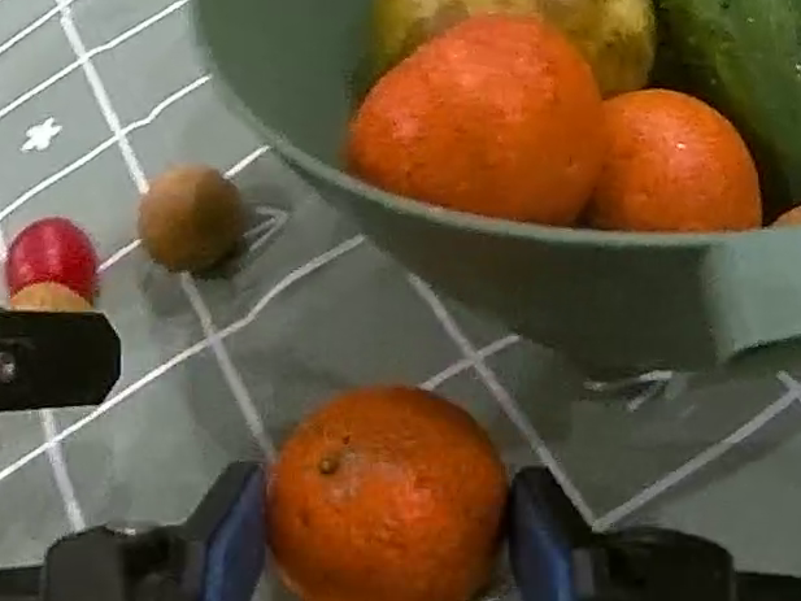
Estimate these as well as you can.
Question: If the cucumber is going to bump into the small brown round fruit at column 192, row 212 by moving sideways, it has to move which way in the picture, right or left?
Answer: left

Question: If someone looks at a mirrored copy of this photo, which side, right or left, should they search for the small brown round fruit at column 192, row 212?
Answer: right

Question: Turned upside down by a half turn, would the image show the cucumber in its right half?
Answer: no

